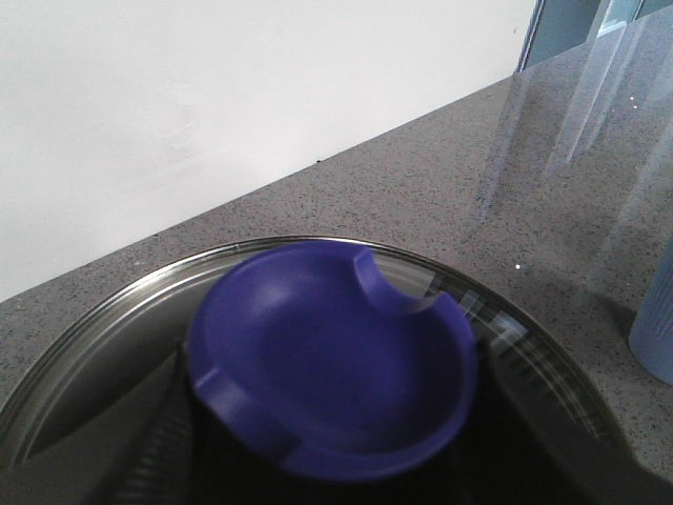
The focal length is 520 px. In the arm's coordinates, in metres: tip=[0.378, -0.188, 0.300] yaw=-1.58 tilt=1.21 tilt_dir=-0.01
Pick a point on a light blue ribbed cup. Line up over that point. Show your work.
Light blue ribbed cup: at (650, 339)
Where the gripper would land: (335, 379)
Error right in the picture ≈ 0.207 m
Error up in the picture ≈ 0.141 m
Picture right, in the arm's axes = (cos(yaw), sin(yaw)) = (cos(-1.58), sin(-1.58)) = (-0.009, -1.000)
Picture up, in the arm's axes = (-sin(yaw), cos(yaw)) = (1.000, -0.009)
Move = error right * picture right + error up * picture up = 0.207 * (-0.009, -1.000) + 0.141 * (1.000, -0.009) = (0.139, -0.208) m
Target = tip + move = (0.378, -0.188) + (0.139, -0.208) = (0.517, -0.396) m
Length of the move = sqrt(0.139^2 + (-0.208)^2) = 0.250 m
Lined up before the move (within 0.02 m)? 0.250 >= 0.02, so no
